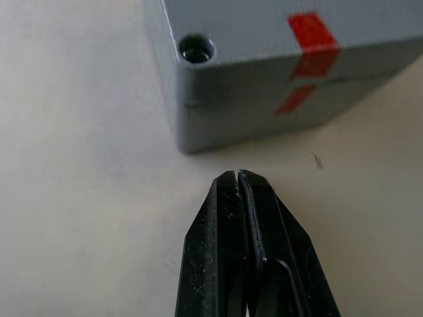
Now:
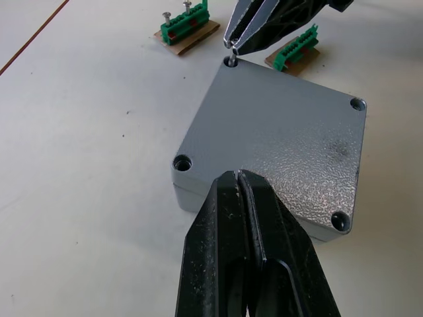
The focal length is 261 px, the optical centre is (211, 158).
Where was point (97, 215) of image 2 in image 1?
[32, 92]
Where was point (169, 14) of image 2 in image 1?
out of view
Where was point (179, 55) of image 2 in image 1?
out of view
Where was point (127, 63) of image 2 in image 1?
out of view
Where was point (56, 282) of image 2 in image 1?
out of view
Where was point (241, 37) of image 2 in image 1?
out of view
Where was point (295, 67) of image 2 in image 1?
out of view
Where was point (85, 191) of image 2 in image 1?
[18, 60]
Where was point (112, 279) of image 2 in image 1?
[45, 173]
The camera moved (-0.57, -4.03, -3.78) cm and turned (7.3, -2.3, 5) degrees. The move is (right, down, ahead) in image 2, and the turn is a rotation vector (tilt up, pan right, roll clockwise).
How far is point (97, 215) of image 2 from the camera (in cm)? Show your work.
Same point in image 1: (32, 92)
Lens distortion: small
With the camera's turn undone = (32, 92) rotated by (-7.3, 2.3, -5) degrees = (47, 142)
Shift in y = 142 - 215 = -73 px
Pixels from centre = 142 - 158 = -16 px
Depth = (focal length * move down - pixels from centre * move ahead) / shift = (261 * (-4.03) - (-16) * (-3.78)) / (-73) = (-1051.83 - 60.48) / (-73) = -1112.31 / (-73) = 15.2 cm
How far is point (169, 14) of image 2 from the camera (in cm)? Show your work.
Same point in image 1: out of view, so can't triangulate
Depth by eye ~ 19.3 cm
